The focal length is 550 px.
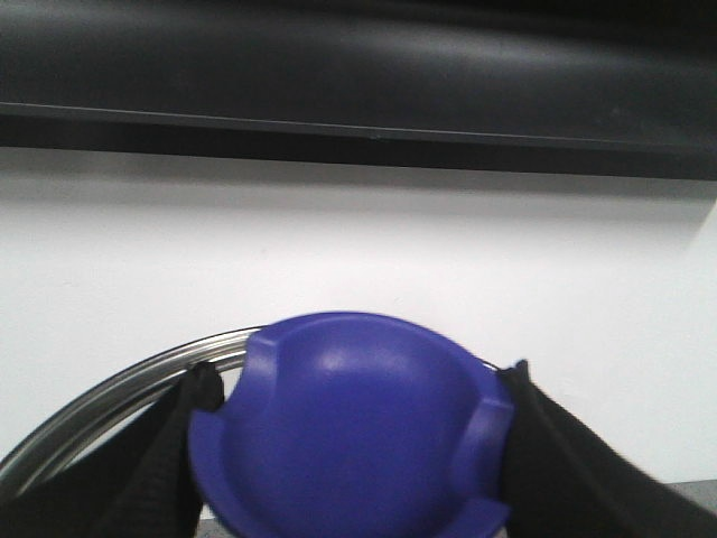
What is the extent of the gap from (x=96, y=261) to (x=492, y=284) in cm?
28.8

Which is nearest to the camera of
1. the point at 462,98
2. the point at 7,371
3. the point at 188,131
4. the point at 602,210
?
the point at 188,131

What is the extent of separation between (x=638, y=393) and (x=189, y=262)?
1.306 feet

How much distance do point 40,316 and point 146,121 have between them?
179 mm

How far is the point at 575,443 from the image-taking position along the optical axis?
0.083 metres

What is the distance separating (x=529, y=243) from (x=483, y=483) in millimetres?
352

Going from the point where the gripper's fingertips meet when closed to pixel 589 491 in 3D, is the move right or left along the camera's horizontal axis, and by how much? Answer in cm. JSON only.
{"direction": "right", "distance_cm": 3.0}

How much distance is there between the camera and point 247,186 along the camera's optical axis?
0.377 metres

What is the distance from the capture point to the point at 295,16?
1.053ft

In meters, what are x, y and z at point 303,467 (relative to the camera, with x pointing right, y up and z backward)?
(-0.010, -0.041, -0.103)

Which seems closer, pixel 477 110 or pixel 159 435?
pixel 159 435

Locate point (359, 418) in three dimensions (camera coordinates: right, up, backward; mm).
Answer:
(0, -35, -113)

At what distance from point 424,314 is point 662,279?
0.204 metres

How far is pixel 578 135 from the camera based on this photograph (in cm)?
34.9

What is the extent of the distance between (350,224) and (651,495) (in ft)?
1.100

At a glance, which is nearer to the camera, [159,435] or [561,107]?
[159,435]

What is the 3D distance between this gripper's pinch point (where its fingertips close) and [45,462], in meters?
0.099

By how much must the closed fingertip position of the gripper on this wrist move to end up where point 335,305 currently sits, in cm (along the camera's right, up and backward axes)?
(-1.8, -1.1, -30.0)

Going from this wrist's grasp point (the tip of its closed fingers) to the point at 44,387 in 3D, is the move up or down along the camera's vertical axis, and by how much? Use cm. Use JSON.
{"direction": "down", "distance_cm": 6.6}

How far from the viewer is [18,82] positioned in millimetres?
281

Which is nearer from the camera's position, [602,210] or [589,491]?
[589,491]

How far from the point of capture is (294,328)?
0.117 meters

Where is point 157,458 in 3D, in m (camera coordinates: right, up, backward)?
(-0.029, -0.030, -0.079)

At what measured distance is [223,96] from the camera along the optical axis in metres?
0.303

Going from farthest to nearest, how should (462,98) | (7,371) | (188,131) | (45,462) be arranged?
(7,371), (462,98), (188,131), (45,462)

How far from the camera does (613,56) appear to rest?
0.369 m

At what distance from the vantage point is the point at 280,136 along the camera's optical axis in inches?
12.09
